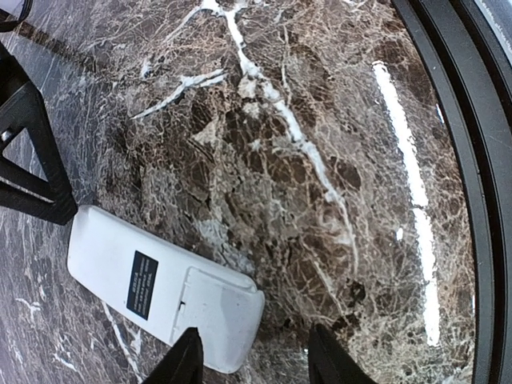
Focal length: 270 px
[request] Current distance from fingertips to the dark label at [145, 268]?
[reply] About 7.3 cm.
